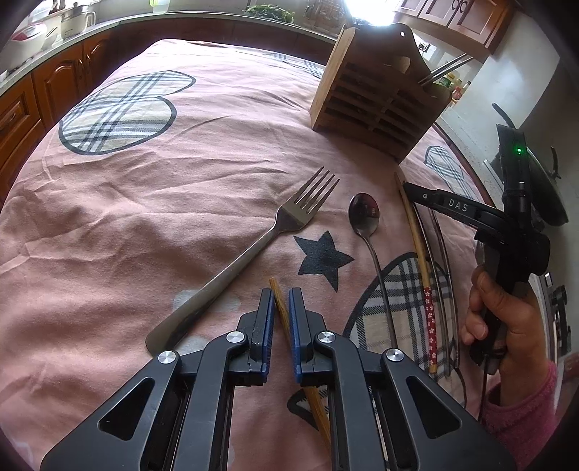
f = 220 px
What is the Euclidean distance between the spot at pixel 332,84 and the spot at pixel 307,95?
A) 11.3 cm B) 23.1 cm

A

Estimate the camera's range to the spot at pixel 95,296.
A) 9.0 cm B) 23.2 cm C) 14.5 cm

A

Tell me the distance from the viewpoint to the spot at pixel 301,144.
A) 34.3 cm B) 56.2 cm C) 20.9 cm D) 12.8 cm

C

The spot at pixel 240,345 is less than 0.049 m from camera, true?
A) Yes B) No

B

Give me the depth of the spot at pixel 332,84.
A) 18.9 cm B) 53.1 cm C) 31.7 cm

A

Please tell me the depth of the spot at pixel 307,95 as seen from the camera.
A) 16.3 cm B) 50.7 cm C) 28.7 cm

C

